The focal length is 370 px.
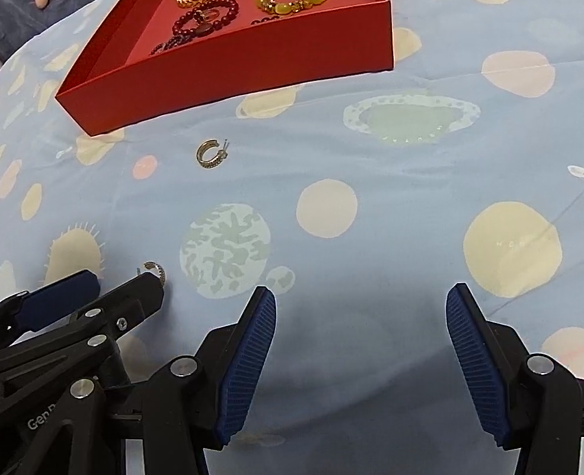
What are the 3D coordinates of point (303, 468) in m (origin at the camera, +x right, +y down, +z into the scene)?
(0.000, 0.095, 0.130)

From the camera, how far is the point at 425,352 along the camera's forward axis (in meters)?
0.14

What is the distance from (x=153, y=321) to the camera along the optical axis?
0.18 meters

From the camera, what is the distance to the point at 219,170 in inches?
8.03

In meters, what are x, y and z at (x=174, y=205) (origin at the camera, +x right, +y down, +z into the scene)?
(-0.068, -0.017, 0.204)

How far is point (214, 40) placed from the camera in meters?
0.18

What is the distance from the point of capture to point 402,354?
0.451 ft

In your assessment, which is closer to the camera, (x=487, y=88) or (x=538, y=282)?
(x=538, y=282)

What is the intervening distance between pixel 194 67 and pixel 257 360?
17.5cm

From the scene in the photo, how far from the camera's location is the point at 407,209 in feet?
0.53

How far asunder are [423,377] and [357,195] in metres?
0.09

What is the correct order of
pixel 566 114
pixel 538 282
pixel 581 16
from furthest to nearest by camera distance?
pixel 581 16
pixel 566 114
pixel 538 282

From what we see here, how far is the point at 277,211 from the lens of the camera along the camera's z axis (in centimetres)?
18.2

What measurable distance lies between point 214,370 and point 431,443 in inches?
3.63

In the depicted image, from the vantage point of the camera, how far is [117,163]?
0.24 meters

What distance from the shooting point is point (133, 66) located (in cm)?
19.8

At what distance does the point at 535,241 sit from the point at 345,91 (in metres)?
0.13

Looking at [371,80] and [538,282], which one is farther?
[371,80]

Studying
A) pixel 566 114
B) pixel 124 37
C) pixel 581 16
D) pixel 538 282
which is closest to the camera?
pixel 538 282

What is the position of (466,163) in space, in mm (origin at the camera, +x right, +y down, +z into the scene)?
(84, -35, 161)

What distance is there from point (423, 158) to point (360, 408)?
0.12 m

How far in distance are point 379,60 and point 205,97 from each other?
113 mm

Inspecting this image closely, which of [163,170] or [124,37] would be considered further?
[124,37]
